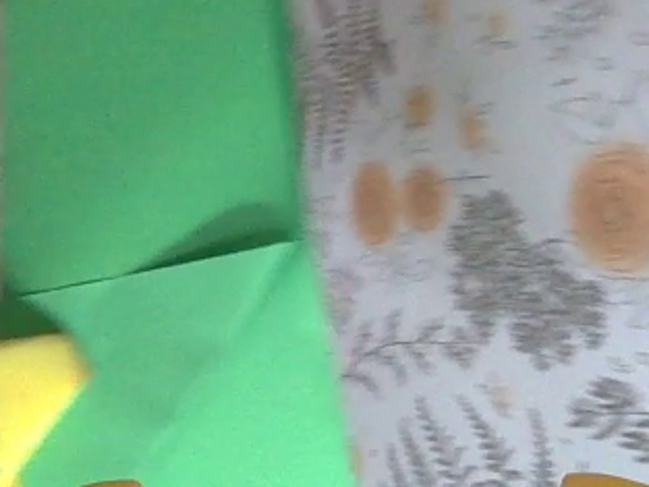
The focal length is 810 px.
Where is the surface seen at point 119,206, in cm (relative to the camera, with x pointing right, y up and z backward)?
(-5.8, 1.1, -23.0)

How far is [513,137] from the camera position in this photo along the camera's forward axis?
0.974 ft

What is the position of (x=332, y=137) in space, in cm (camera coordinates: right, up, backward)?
(0.4, 5.5, -41.5)

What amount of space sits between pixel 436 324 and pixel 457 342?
15 millimetres

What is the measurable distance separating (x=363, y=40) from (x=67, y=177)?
190 millimetres

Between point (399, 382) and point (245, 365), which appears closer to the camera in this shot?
point (245, 365)

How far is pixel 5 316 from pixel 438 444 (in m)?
0.190

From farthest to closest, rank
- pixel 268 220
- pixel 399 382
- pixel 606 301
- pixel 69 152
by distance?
1. pixel 399 382
2. pixel 606 301
3. pixel 69 152
4. pixel 268 220

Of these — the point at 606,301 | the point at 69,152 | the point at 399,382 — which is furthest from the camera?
the point at 399,382

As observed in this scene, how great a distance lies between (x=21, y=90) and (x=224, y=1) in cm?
7.0

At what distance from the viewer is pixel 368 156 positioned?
38.7 centimetres

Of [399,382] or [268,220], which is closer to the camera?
[268,220]

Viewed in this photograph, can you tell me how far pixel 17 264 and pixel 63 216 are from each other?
0.067ft

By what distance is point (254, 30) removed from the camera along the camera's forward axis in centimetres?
22.2

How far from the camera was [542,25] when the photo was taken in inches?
11.03

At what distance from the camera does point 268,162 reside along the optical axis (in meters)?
0.218

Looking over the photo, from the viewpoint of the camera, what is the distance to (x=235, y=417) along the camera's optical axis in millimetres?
225

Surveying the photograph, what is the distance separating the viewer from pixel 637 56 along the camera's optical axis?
0.804 feet

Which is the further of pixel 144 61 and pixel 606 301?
pixel 606 301

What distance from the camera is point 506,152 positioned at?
0.300m

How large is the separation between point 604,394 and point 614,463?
2.2 centimetres

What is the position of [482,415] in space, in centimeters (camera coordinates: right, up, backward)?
(6.2, -6.8, -32.2)

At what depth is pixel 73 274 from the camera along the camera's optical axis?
0.233 m
